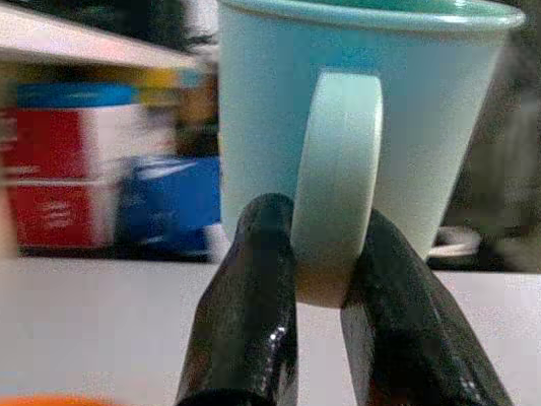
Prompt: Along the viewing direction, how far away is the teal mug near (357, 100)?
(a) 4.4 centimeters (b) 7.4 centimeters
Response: (b)

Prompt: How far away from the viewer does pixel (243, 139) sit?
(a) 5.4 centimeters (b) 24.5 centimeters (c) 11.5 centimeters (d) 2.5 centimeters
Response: (c)

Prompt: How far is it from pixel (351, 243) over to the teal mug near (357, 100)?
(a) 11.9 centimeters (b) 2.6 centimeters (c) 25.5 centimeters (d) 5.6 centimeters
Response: (b)

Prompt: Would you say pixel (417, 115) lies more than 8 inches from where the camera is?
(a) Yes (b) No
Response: (b)

